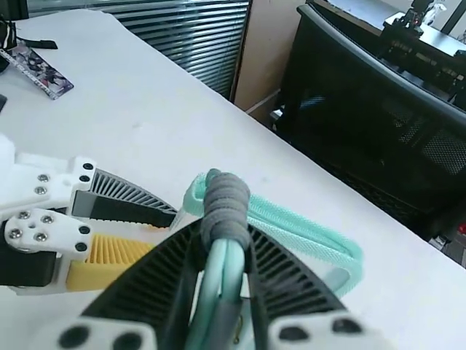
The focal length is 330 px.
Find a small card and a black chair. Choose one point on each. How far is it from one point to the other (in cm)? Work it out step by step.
Small card: pixel (36, 69), depth: about 51.0 cm
Black chair: pixel (378, 124), depth: about 60.2 cm
Offset in the image plane: about 57.3 cm
Depth offset = 60.2 - 51.0 = 9.2 cm
Distance = sqrt(offset in the image plane^2 + depth offset^2) = sqrt(57.3^2 + 9.2^2) = 58.0 cm
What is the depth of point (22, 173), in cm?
15.9
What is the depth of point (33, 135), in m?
0.443
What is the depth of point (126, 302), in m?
0.083
